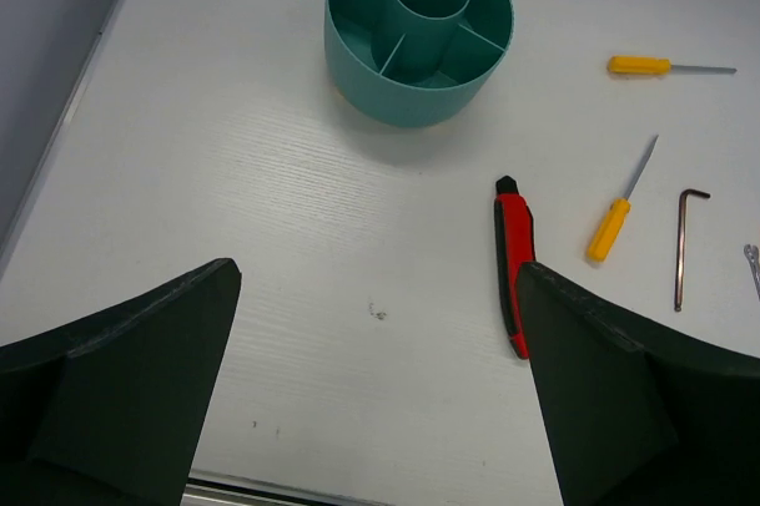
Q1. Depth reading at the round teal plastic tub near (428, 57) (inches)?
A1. 15.4

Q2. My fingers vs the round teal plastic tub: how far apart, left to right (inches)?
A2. right by 1.2

